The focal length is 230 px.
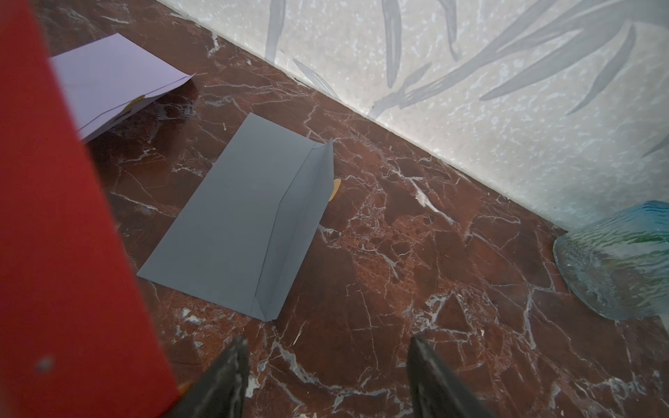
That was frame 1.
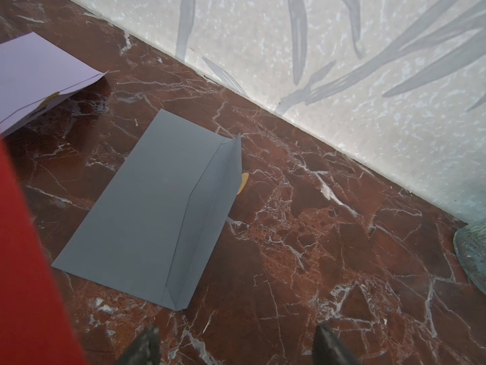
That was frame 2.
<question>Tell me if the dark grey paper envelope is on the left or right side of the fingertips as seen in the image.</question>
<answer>Left.</answer>
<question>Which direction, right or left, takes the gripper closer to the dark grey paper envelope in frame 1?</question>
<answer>Left.</answer>
